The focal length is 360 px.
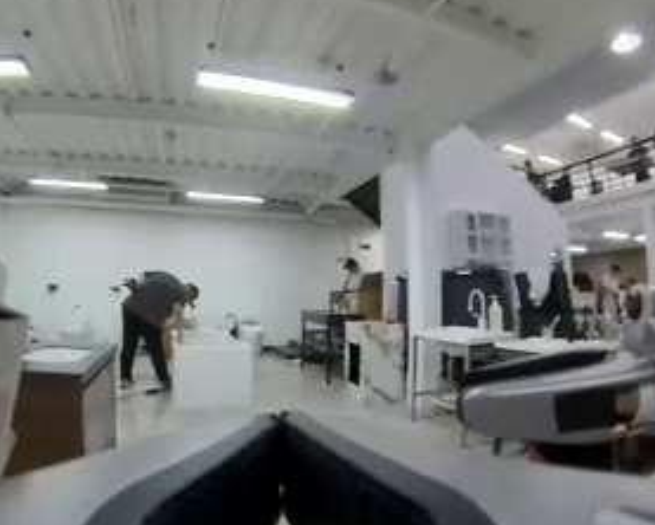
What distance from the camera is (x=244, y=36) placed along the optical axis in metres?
2.180

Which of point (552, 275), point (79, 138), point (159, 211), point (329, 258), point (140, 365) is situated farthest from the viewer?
point (329, 258)

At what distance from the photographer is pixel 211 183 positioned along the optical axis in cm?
472.2

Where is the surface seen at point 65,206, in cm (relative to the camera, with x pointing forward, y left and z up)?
(430.2, 379.3, 79.1)

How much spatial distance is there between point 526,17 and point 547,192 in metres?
3.898

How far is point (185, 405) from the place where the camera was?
9.982ft

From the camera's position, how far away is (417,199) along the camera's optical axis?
11.667 feet

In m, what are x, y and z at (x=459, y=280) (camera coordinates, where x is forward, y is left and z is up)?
(3.201, -1.194, -0.164)

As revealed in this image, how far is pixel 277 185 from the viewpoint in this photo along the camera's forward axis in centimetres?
500.7

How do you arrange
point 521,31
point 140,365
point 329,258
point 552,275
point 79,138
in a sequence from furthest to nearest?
point 329,258 → point 140,365 → point 79,138 → point 552,275 → point 521,31

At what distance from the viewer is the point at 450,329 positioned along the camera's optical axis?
3.089 meters

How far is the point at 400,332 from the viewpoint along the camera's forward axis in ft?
11.646

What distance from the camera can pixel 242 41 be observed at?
222.9cm

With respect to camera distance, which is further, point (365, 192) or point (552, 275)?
point (365, 192)

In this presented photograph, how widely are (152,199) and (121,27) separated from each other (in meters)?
3.183

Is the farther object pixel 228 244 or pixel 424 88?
pixel 228 244

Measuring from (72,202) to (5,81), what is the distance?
2518 millimetres

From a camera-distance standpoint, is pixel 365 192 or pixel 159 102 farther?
pixel 365 192

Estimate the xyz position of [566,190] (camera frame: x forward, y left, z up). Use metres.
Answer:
(5.107, -3.728, 1.063)

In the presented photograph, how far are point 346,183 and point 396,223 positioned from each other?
1229 millimetres

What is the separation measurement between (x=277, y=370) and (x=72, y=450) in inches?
146.45

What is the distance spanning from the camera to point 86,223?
440.9 centimetres

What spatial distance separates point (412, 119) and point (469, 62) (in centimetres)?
100.5
